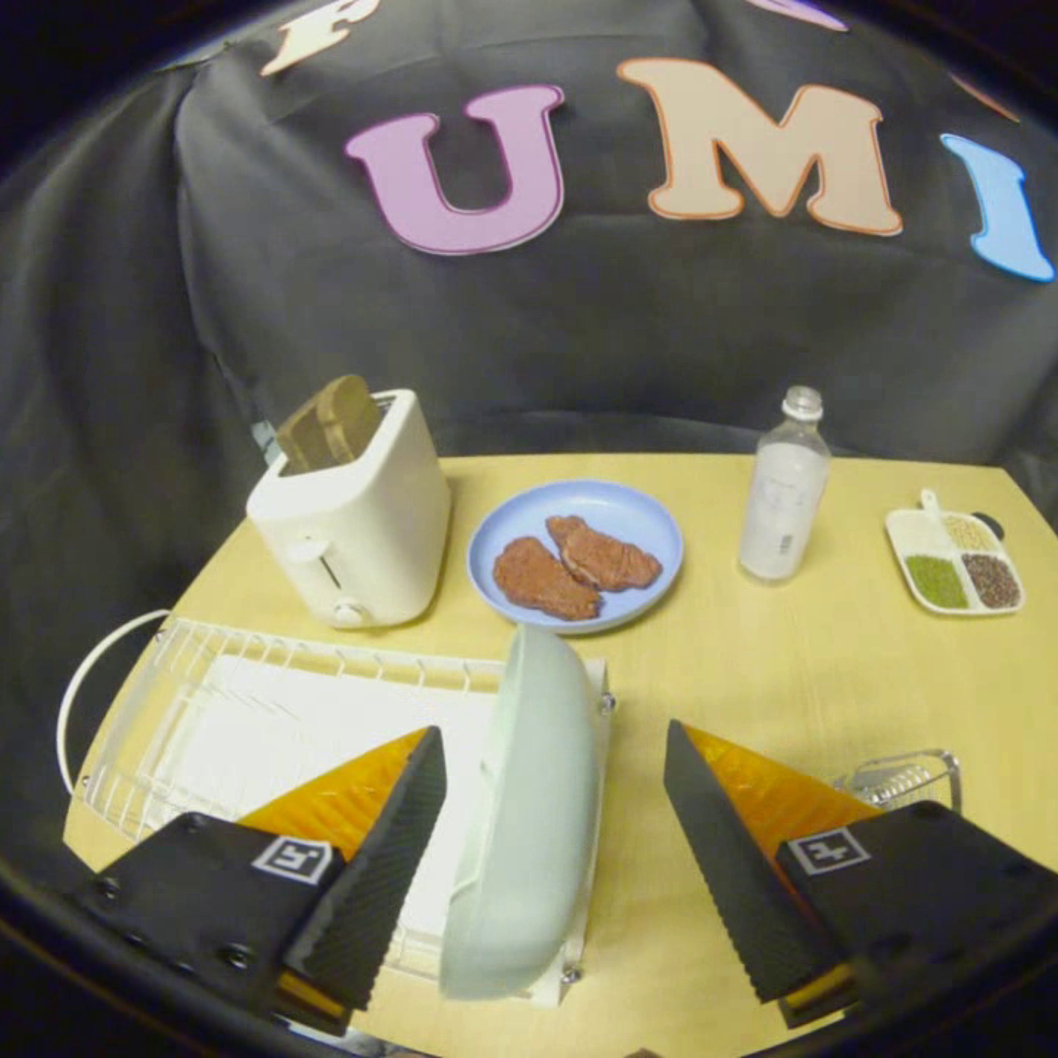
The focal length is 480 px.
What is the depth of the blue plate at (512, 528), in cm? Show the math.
Actual span ≈ 20.4 cm
Opposite edges: (468, 557), (682, 557)
Span in pixels = 682 - 468 = 214 px
Depth = focal length * actual span / span in pixels = 480 * 20.4 / 214 = 45.8 cm
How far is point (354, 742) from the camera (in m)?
0.315
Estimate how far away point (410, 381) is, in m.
0.711
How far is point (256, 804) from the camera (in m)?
0.263
